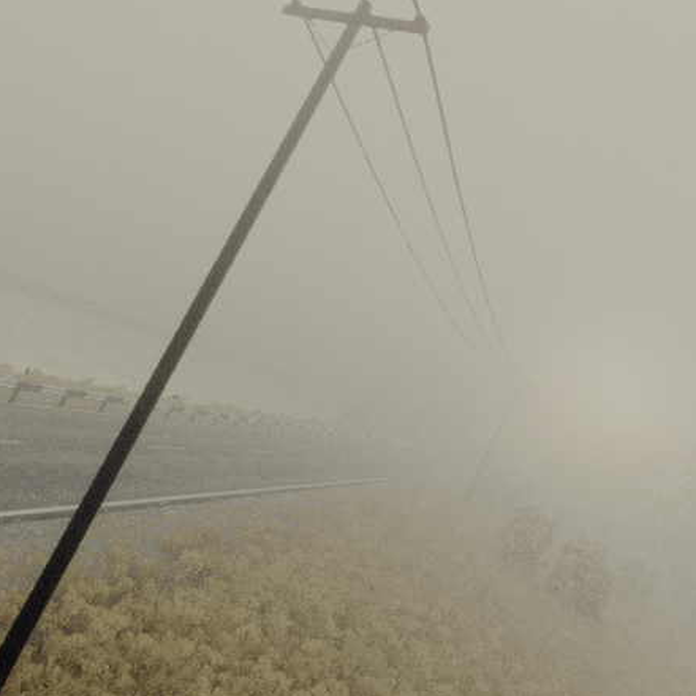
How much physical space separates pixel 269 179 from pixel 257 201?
420mm

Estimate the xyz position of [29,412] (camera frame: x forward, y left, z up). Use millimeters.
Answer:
(19847, 11315, -2214)

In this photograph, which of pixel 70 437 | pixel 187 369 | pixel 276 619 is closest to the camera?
pixel 276 619

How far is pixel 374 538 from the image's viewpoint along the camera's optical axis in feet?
75.8

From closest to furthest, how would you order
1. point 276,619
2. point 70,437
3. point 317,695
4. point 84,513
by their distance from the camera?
1. point 84,513
2. point 317,695
3. point 276,619
4. point 70,437

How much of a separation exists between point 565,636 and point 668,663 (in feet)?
22.9

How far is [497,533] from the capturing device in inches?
1340

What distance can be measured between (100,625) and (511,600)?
62.3 feet

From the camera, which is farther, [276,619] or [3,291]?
[3,291]

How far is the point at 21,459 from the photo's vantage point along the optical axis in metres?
15.7

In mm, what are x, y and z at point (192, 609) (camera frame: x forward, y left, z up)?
(12026, 3313, -5703)

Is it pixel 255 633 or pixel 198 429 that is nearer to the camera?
pixel 255 633

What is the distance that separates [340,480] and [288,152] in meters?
25.9

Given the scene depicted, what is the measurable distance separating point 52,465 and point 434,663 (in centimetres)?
1228

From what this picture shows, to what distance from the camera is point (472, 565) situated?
26589 mm

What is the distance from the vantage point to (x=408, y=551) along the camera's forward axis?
23706 mm

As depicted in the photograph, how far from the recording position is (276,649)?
12.3m

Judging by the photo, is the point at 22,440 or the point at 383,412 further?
the point at 383,412
